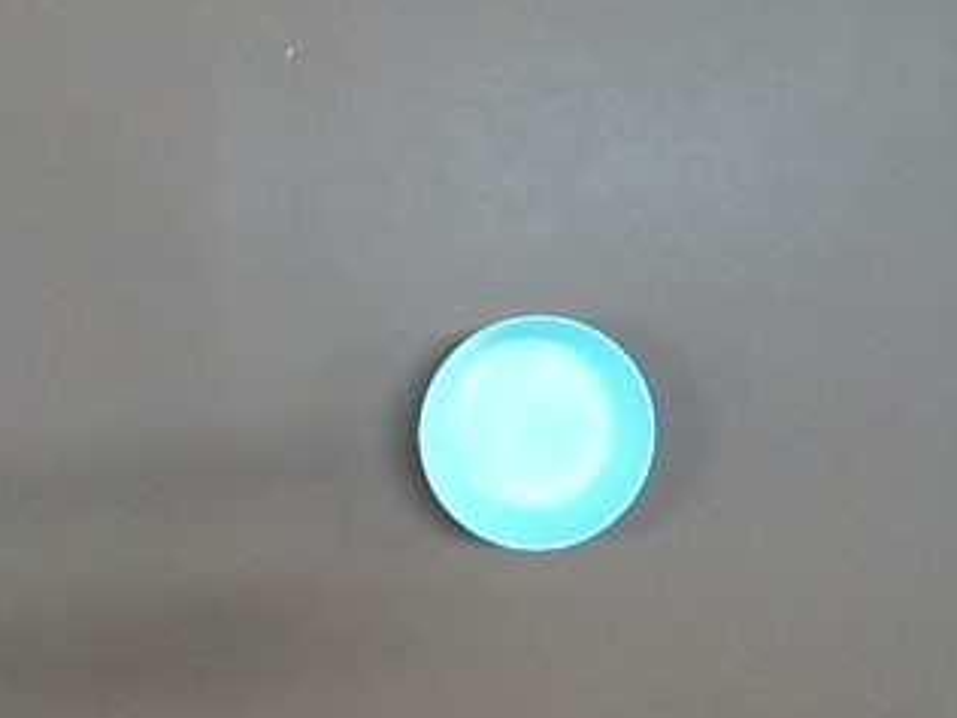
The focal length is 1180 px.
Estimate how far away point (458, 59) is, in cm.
61.7
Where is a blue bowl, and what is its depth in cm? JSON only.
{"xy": [540, 425], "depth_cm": 63.6}
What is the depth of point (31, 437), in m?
0.647
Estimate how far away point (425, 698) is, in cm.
66.2
